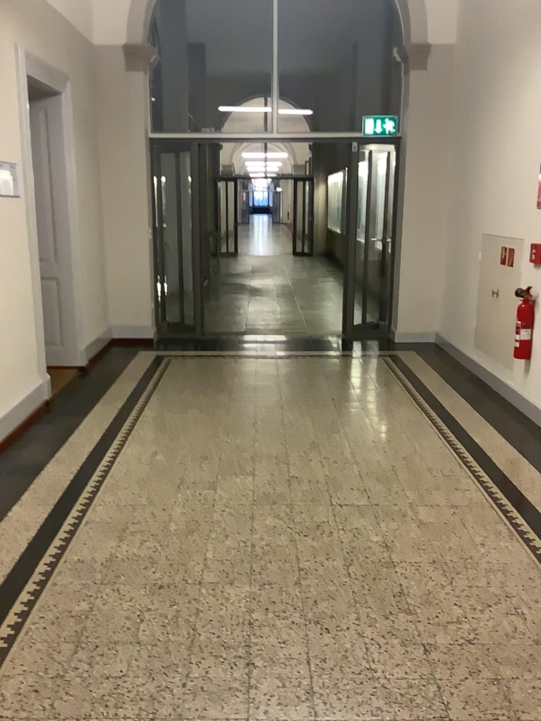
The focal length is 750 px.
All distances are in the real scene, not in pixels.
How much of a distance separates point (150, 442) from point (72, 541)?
1.38 meters

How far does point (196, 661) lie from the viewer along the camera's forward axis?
249 cm

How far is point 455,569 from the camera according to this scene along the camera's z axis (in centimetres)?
313

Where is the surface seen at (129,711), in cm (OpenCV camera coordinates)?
(-43, 106, 224)

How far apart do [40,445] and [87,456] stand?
362mm

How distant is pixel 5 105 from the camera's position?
4.77 m

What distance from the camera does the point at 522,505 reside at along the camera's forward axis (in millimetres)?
3753

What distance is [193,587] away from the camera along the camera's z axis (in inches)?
117

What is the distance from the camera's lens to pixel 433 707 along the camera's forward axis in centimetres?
228

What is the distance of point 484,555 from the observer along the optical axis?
10.7 ft

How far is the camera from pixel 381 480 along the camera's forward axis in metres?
4.10

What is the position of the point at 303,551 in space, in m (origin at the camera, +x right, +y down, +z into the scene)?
(0.14, 0.84, 3.30)

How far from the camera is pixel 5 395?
184 inches

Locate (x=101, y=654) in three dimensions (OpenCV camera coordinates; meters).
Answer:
(-0.57, 1.00, 2.52)

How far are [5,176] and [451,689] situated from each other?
155 inches

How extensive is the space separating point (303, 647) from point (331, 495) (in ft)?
4.50
